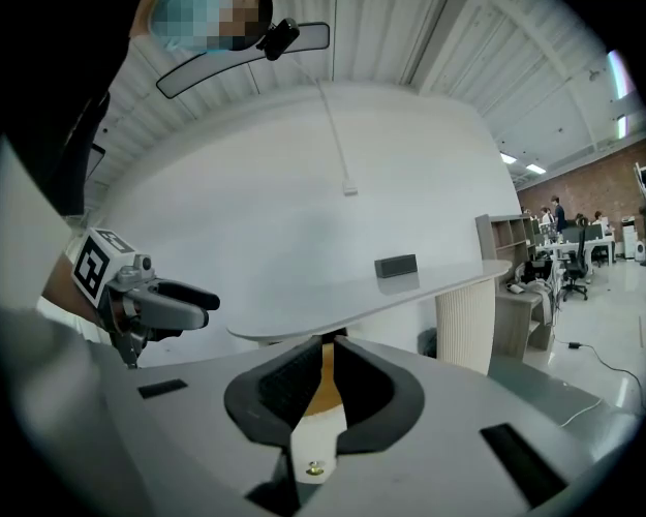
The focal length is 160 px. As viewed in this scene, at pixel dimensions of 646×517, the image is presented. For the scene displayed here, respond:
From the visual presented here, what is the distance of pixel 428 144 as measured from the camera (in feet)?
3.158

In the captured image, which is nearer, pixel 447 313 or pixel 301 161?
pixel 447 313

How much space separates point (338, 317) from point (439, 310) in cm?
59.9

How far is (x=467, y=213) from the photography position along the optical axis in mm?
934

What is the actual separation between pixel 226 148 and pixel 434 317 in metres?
2.031

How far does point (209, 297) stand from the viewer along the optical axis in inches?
8.00

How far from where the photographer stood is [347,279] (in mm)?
930

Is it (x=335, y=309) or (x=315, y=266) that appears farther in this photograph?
(x=315, y=266)

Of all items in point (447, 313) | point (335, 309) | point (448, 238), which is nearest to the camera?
point (335, 309)

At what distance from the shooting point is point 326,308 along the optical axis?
0.450 meters

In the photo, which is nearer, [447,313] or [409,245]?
[447,313]

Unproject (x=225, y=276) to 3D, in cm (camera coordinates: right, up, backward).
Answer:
(-64.9, -12.2, -94.8)

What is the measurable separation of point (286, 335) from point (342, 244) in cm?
70.4

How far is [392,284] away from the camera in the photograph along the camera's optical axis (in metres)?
0.602

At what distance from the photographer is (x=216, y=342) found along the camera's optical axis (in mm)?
932

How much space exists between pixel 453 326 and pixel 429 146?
4.361 ft

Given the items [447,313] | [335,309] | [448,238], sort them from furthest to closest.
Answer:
[448,238], [447,313], [335,309]

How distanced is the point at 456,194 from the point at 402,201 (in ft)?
1.695

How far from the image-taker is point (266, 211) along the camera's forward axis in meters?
0.959

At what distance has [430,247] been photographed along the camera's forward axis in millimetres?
928

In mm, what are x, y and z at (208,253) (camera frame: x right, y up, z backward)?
(-805, 31, -958)

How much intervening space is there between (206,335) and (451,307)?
1.523 m

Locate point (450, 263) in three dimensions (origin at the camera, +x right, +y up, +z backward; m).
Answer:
(0.898, -0.035, -0.920)
